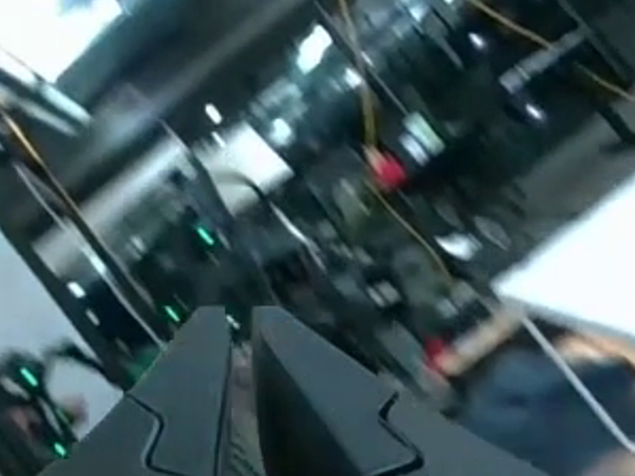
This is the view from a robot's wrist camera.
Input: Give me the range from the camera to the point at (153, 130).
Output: about 4.34 m
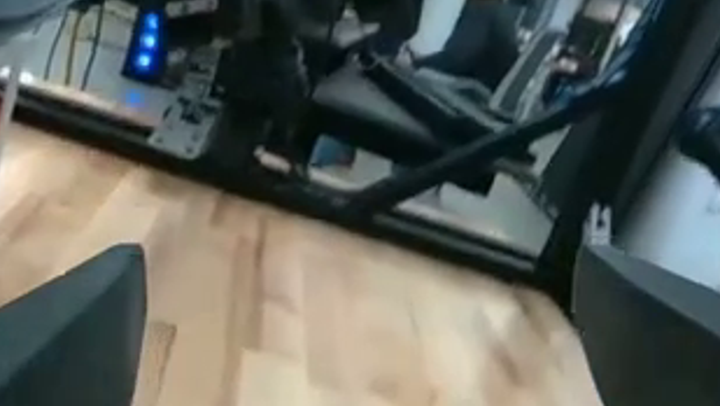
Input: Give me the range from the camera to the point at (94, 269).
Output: about 0.09 m
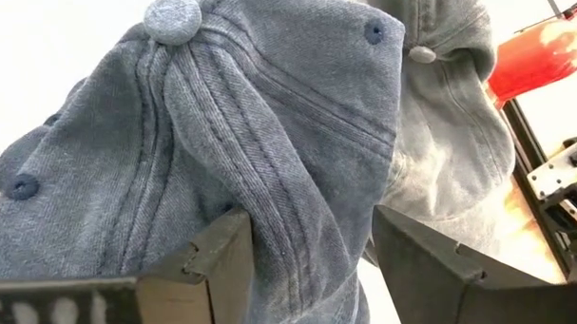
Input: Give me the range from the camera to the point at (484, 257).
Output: about 0.07 m
